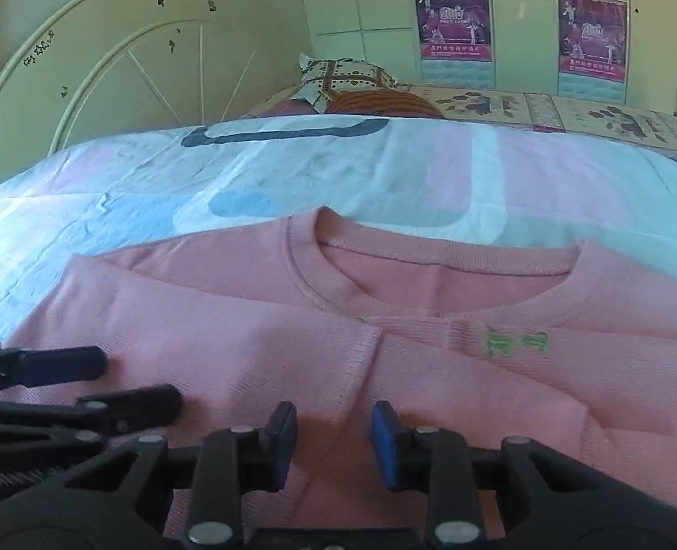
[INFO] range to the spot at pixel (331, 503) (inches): 5.1
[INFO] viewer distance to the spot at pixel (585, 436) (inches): 5.2
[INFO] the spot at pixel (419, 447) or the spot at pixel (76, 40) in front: spot at pixel (419, 447)
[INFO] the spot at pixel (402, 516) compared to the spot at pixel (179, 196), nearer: spot at pixel (402, 516)
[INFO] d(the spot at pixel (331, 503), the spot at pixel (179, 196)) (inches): 12.2
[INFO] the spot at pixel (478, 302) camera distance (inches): 8.2
